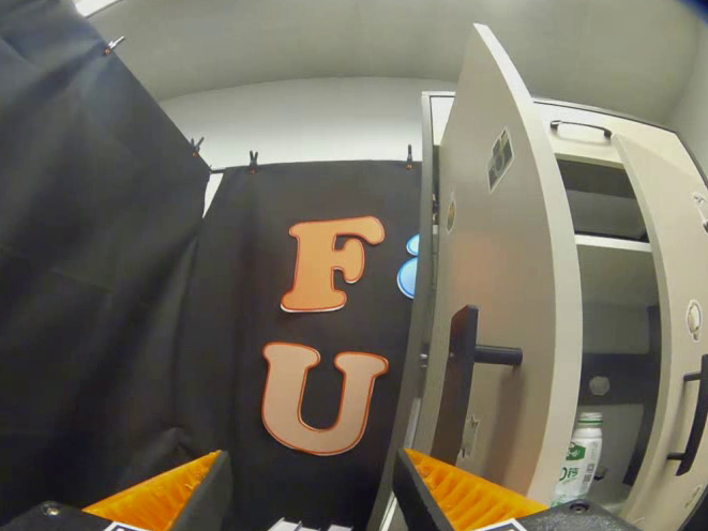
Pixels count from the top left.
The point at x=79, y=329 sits 20 in from the camera.
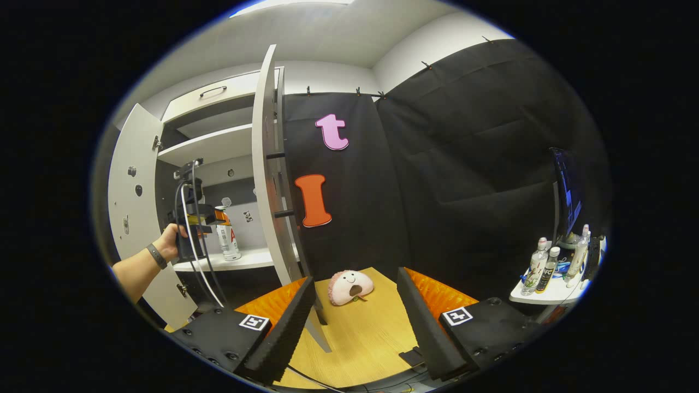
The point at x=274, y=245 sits 9 in from the camera.
